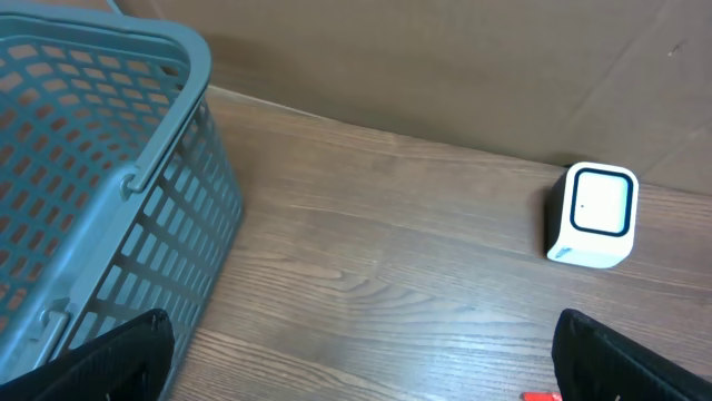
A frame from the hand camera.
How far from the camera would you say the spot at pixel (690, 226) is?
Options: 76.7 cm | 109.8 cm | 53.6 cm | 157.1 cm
53.6 cm
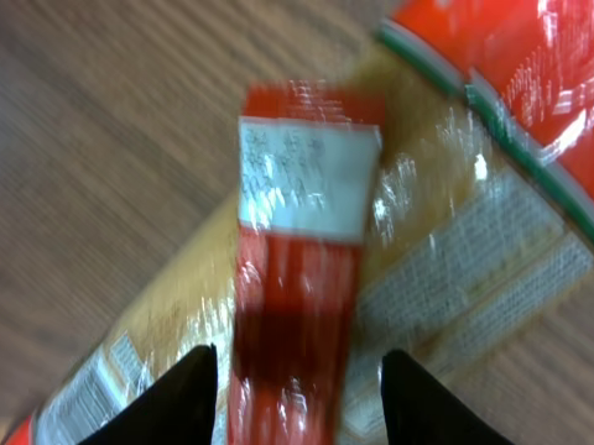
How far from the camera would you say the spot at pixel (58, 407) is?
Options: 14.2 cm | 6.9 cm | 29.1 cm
14.2 cm
